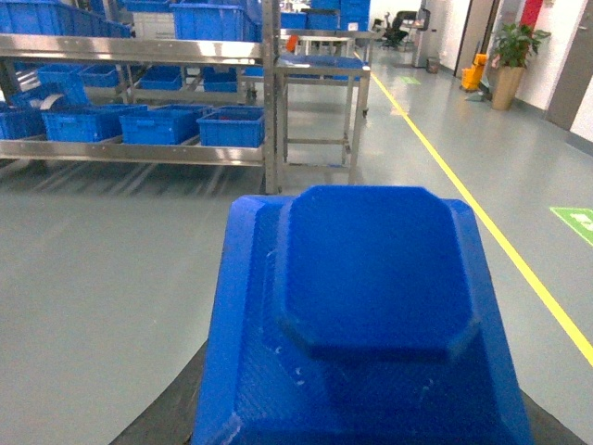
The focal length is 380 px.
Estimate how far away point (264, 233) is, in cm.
6.8
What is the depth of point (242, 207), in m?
0.07
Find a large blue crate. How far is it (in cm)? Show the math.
Location: (19, 122)
Edge pixels: (22, 108), (22, 137)
Apparent size = 137 − 108 = 29 px
True size ≈ 16.5 cm
Distance = focal length × true size / apparent size = 380 × 16.5 / 29 = 216.2 cm
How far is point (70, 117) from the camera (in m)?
2.13
